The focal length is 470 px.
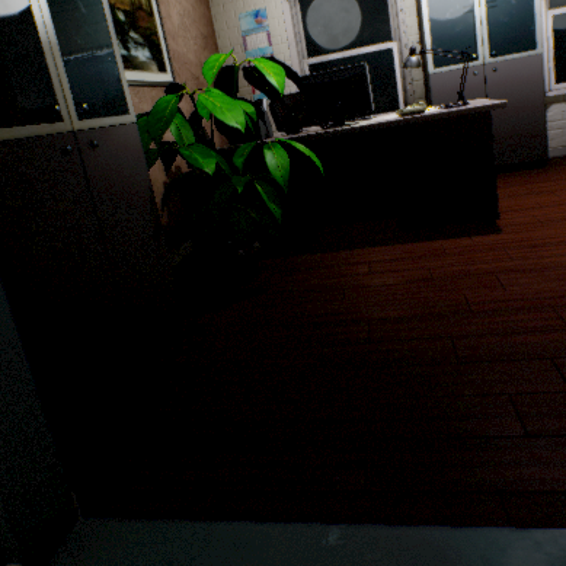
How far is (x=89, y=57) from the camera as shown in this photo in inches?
77.5

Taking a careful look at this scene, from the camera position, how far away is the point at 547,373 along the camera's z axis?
1.77m

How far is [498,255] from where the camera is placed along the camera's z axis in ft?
9.33

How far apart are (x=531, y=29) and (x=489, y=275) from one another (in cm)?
319

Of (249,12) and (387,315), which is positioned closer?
(387,315)

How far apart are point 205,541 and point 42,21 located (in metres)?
1.88

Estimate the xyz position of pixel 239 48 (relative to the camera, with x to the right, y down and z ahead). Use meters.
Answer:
(-0.53, -2.86, 5.28)

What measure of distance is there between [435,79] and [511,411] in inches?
156

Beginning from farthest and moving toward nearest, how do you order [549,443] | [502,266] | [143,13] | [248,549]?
1. [143,13]
2. [502,266]
3. [549,443]
4. [248,549]

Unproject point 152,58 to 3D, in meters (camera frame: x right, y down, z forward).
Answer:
(-1.09, -1.89, 3.65)

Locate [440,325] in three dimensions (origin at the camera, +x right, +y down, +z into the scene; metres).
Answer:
(0.73, 0.17, 2.21)

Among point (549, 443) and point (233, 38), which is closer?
point (549, 443)

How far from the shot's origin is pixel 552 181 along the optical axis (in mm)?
4211

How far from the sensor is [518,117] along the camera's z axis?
4564 millimetres

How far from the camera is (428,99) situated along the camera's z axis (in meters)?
4.85

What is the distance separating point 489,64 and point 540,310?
3357 mm

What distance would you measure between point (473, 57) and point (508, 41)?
1.16ft

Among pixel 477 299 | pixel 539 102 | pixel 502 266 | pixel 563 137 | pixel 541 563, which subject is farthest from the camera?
pixel 563 137

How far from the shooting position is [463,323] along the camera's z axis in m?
2.19

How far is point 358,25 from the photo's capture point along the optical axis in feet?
16.7

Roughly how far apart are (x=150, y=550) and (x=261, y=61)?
243 centimetres

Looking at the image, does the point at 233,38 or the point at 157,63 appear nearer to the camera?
the point at 157,63

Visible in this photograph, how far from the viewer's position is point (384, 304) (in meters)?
2.51
